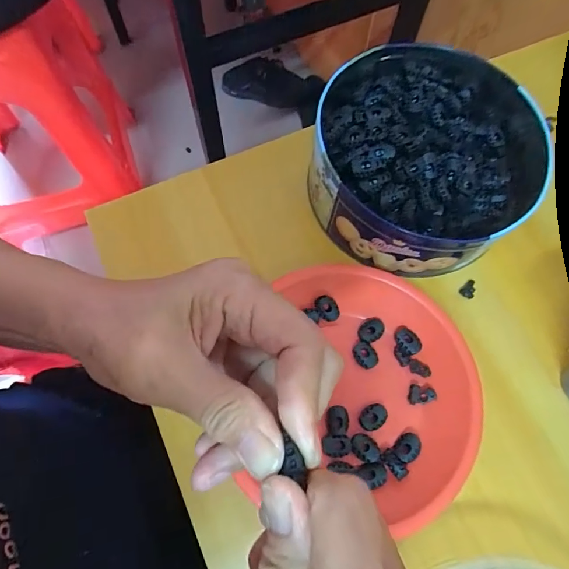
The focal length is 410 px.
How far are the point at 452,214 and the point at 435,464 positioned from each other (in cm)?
19.3

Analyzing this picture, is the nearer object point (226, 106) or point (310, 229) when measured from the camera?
point (310, 229)

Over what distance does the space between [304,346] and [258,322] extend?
0.02 meters

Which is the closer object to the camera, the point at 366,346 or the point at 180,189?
the point at 366,346

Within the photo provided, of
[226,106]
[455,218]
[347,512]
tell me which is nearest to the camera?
[347,512]

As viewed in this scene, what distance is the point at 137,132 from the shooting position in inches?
42.32

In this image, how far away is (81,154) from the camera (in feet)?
2.45

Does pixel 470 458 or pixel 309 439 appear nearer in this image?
pixel 309 439

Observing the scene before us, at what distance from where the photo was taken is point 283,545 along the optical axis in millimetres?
137

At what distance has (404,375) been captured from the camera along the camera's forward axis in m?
0.33

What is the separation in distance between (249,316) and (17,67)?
2.142ft

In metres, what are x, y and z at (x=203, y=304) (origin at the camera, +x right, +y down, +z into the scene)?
(-0.032, 0.008, 0.160)

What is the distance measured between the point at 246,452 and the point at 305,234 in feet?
1.03

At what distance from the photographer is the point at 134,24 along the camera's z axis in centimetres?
124.1

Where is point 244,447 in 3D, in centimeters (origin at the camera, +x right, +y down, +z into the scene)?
(-1.5, 6.1, 15.2)

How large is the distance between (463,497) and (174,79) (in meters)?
1.43

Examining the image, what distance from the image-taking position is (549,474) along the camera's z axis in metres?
0.30

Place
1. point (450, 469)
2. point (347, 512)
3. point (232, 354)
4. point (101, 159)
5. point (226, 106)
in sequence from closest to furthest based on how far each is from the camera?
point (347, 512)
point (232, 354)
point (450, 469)
point (101, 159)
point (226, 106)

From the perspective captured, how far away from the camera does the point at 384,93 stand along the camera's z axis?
36.7cm

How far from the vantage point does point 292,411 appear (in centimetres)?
15.0

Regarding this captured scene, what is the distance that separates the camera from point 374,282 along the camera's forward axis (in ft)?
1.10

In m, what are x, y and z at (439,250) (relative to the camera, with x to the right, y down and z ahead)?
(0.118, -0.026, 0.308)

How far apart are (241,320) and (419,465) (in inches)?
8.47
